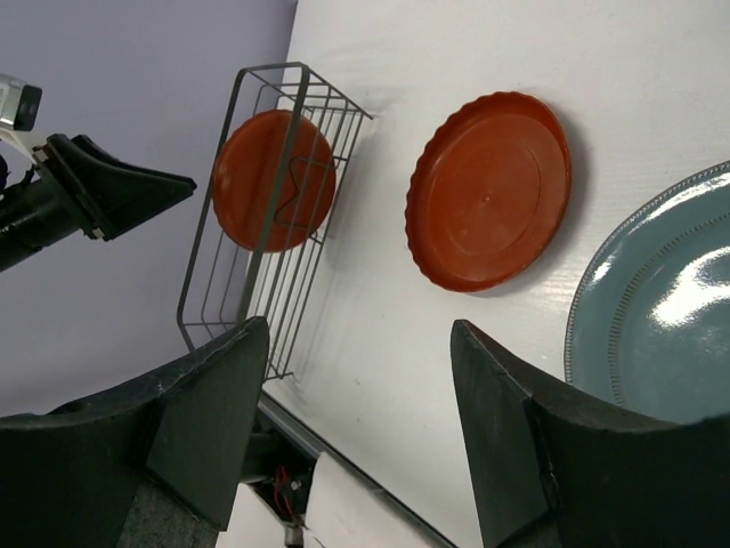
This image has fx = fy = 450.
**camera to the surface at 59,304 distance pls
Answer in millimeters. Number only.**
694

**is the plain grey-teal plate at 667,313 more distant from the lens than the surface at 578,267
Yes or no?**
No.

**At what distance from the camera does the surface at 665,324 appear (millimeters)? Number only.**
265

